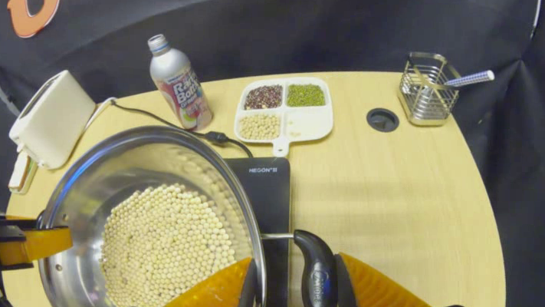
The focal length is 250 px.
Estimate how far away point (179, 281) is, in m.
0.184
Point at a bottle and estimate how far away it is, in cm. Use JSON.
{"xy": [171, 72], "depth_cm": 31.1}
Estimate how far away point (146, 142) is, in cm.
19.8
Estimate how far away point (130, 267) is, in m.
0.199
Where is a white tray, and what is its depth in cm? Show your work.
Pixel: (304, 120)
Edges: (234, 121), (332, 113)
Apparent size = sqrt((332 - 234)**2 + (121 - 113)**2) = 98 px
True size ~ 16.5 cm
Distance from the camera = focal length * true size / apparent size = 250 * 16.5 / 98 = 42.1 cm
